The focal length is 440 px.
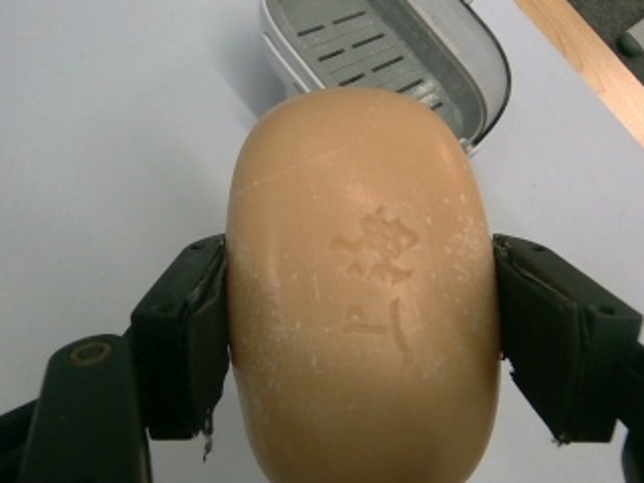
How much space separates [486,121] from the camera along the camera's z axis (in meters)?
0.213

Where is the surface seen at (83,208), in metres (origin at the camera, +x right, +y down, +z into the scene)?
(-0.117, -0.016, 0.215)

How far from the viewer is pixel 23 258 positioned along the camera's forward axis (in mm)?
206

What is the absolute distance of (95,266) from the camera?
0.210 m

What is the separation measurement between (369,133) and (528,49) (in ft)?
0.833

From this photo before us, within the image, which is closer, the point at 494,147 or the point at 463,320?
the point at 463,320

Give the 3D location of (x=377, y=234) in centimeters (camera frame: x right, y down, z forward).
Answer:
(1.0, -0.1, 7.8)

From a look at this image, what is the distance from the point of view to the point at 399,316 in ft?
0.247

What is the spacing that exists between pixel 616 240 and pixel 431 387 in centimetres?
24.2

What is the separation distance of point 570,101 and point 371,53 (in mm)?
142

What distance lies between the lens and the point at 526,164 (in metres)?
0.260

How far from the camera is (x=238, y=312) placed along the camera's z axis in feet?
0.273

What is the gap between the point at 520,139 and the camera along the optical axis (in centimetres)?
26.3

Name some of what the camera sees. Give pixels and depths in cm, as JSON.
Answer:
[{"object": "dish", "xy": [403, 51], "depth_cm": 23.4}]

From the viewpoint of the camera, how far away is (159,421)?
72 millimetres

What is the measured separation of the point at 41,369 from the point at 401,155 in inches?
7.67

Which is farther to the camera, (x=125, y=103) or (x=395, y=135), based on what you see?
(x=125, y=103)

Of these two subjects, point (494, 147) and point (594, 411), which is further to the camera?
point (494, 147)
